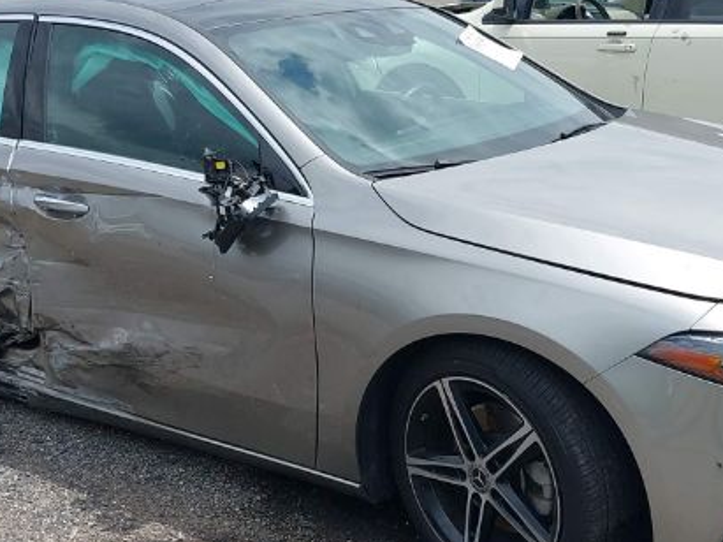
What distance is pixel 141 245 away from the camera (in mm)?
3740

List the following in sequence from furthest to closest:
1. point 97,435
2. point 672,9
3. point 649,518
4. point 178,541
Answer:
point 672,9
point 97,435
point 178,541
point 649,518

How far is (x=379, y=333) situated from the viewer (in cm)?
320

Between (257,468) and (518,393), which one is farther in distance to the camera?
(257,468)

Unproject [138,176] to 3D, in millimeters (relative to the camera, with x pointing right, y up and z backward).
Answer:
(-701, 295, -3761)

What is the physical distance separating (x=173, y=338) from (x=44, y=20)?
1292 millimetres

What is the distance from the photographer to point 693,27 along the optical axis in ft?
23.6

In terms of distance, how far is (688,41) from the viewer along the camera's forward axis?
7.17 meters

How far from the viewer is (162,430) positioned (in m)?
3.89

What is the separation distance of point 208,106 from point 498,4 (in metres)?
4.90

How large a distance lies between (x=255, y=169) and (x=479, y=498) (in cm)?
116

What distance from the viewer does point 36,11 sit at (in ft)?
13.9

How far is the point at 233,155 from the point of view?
3.61 metres

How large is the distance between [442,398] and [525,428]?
258 millimetres

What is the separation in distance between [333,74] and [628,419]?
5.26ft

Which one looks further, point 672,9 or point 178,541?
point 672,9

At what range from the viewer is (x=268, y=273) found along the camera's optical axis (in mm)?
3445

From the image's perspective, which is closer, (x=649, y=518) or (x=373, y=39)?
(x=649, y=518)

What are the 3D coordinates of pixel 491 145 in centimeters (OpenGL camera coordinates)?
(42, 40, -378)

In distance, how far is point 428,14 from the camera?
4.69 m

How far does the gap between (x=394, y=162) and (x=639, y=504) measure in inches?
48.8

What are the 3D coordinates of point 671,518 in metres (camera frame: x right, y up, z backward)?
(0.75, -0.60, -2.83)

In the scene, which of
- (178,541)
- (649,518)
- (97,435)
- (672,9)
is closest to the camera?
(649,518)
